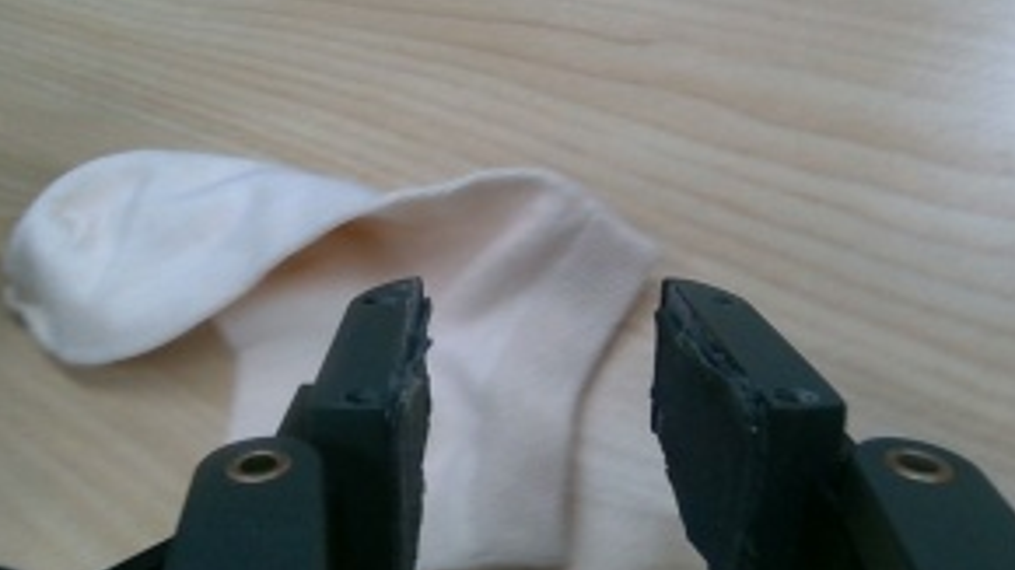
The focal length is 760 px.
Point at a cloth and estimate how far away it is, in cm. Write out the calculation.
Position in the image: (169, 239)
Endpoints: (16, 234), (580, 400)
Size in the image = √((580 − 16)² + (400 − 234)²) = 588 px
Physical size ≈ 12.8 cm
Depth = focal length × physical size ÷ size in the image = 760 × 12.8 ÷ 588 = 16.5 cm
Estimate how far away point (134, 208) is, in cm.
17.1
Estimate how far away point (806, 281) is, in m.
0.153
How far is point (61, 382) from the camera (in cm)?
17.8
